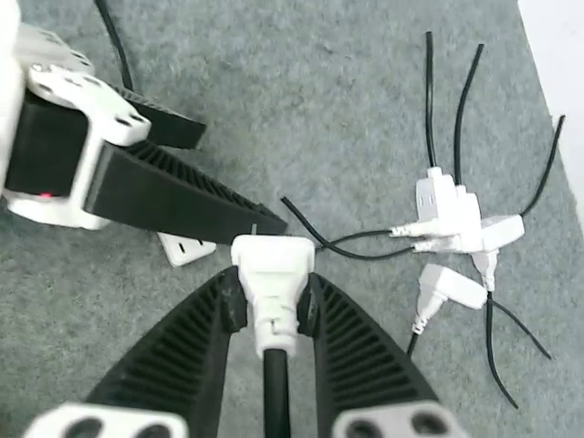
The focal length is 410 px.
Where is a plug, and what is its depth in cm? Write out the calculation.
Pixel: (272, 265)
Edges: (273, 235), (273, 349)
Size in pixels = 349 - 235 = 114 px
True size ≈ 3.4 cm
Depth = focal length × true size / size in pixels = 410 × 3.4 / 114 = 12.2 cm
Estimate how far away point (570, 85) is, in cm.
39.6
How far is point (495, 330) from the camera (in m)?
0.38
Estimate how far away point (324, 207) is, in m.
0.32
